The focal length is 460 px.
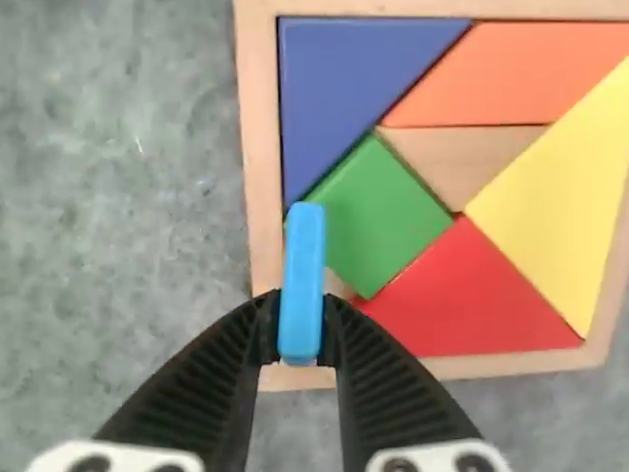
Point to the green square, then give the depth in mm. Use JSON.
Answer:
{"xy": [386, 213], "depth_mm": 136}

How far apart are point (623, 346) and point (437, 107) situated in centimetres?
12.6

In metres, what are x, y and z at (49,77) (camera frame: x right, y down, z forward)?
(-0.069, -0.042, 0.124)

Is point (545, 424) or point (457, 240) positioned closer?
point (457, 240)

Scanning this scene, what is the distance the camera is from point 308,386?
155 mm

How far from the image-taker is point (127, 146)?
0.132m

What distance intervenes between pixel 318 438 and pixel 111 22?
0.152 meters

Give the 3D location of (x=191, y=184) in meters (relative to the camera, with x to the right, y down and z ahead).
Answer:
(-0.036, -0.015, 0.138)

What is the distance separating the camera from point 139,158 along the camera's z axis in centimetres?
13.4

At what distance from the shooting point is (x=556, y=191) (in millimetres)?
139

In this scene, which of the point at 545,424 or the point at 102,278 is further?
the point at 545,424

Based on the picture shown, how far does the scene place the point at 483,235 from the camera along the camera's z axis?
0.141 metres

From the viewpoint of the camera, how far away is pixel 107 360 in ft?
0.506

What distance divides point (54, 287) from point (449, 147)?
125mm

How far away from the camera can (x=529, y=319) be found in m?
0.154

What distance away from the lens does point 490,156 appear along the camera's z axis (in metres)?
0.134

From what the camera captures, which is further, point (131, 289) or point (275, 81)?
point (131, 289)

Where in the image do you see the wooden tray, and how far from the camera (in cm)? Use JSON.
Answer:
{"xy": [256, 142], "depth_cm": 12.7}
